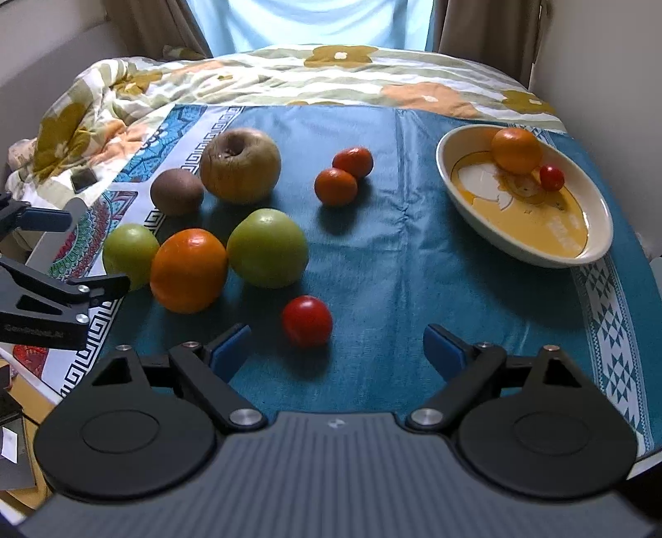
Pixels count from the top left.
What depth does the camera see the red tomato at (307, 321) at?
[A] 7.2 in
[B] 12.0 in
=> A
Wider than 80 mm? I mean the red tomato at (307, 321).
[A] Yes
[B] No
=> B
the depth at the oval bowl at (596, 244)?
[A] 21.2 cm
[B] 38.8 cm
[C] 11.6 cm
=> A
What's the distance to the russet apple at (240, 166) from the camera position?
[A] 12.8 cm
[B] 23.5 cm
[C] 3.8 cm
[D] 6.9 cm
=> B
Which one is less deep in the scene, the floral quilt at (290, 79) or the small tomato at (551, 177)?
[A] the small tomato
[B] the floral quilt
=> A
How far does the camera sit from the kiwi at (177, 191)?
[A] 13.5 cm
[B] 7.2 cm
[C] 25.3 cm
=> C
